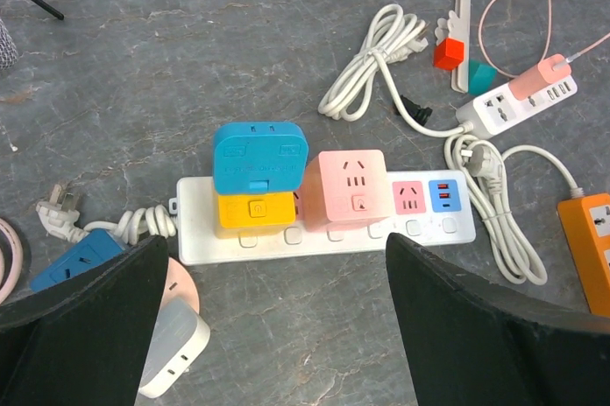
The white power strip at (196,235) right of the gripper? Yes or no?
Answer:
no
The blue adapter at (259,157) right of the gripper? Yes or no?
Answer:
no
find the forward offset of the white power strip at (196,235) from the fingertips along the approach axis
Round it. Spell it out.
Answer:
four inches
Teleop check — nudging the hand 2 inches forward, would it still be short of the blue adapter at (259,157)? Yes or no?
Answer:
yes
